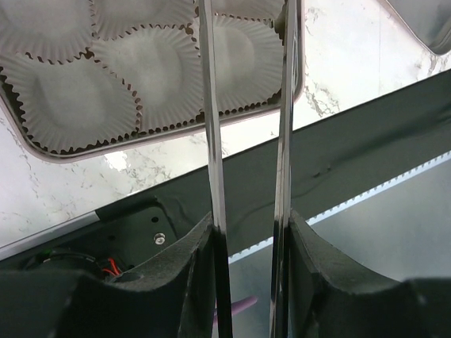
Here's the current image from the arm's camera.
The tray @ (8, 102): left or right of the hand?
From what I can see, left.

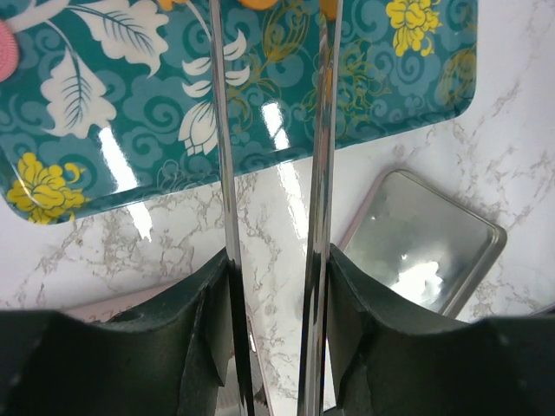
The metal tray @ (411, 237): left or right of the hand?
From what I can see, right.

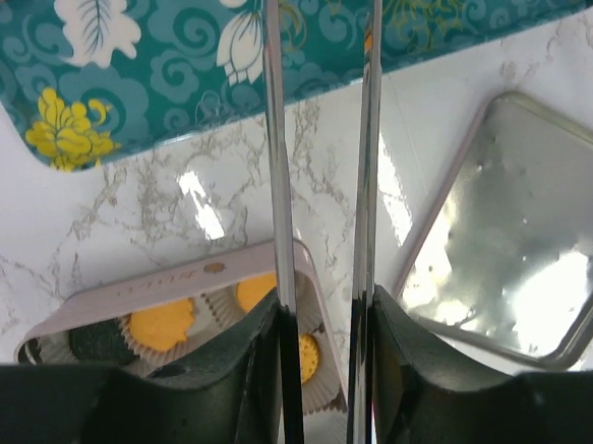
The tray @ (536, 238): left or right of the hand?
From what I can see, right.

